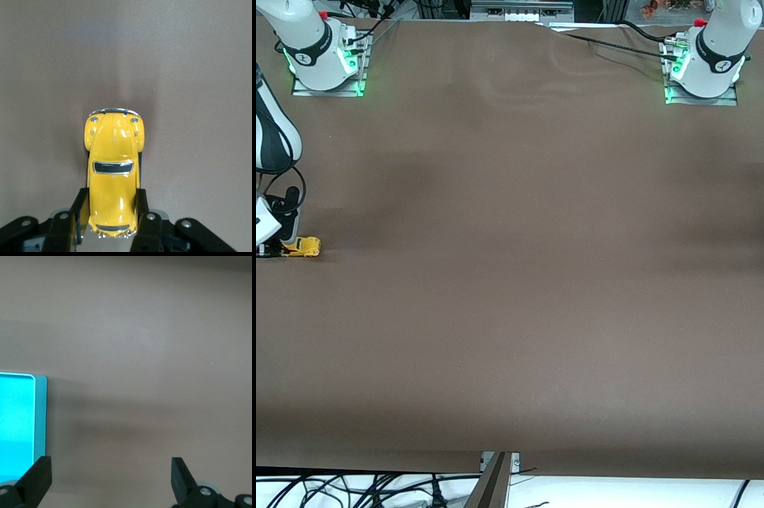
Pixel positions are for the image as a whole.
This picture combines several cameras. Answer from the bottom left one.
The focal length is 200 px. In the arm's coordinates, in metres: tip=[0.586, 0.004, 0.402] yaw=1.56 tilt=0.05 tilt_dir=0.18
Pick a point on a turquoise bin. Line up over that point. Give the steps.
Turquoise bin: at (40, 414)
Spot straight below the gripper: (120, 387)
Offset right in the picture ≈ -0.202 m
Offset up in the picture ≈ -0.055 m
Picture right, in the arm's axes = (cos(yaw), sin(yaw)) = (cos(1.56), sin(1.56)) = (0.011, 1.000)
Picture up, in the arm's axes = (-sin(yaw), cos(yaw)) = (-1.000, 0.011)
Move = offset right × picture right + offset up × picture up = -0.202 × (0.011, 1.000) + (-0.055) × (-1.000, 0.011) = (0.053, -0.203) m
Goal = tip + move = (0.586, 0.004) + (0.053, -0.203) = (0.639, -0.199) m
Length of the move = √(0.053² + (-0.203)²) = 0.210 m
Already lined up (within 0.02 m)? 0.210 ≥ 0.02, so no
